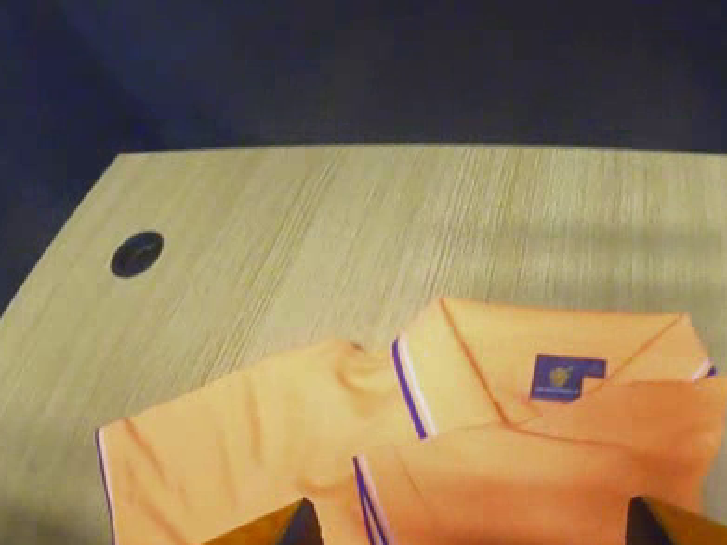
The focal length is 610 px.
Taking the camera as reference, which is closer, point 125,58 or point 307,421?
point 307,421

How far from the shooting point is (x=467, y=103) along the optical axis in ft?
1.44

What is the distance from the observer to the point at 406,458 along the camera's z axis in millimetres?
305

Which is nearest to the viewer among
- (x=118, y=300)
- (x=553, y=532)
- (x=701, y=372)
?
(x=553, y=532)

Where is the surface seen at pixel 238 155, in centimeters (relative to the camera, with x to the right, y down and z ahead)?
(-12.8, -13.2, 58.2)

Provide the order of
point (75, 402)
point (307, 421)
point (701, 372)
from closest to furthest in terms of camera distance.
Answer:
1. point (701, 372)
2. point (307, 421)
3. point (75, 402)

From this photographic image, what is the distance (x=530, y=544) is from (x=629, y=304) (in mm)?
178

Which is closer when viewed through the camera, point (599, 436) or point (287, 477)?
point (599, 436)

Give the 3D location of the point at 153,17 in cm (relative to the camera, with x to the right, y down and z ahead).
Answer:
(-18.7, -24.1, 44.4)

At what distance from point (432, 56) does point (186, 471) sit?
14.13 inches

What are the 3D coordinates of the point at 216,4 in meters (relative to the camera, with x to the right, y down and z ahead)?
(-0.122, -0.234, 0.414)

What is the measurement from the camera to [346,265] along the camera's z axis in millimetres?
433

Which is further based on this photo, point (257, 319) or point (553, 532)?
point (257, 319)

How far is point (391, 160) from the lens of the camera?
50.4cm

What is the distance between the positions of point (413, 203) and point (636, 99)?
0.629 ft

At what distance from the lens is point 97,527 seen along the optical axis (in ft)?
1.10

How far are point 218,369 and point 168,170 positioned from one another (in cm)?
30.5

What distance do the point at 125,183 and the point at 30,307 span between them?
0.19 meters

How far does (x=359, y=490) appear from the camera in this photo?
0.989 feet

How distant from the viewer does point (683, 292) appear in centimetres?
33.3

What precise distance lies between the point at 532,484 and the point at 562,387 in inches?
2.69

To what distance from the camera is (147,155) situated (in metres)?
0.65

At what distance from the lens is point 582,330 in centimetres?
33.2
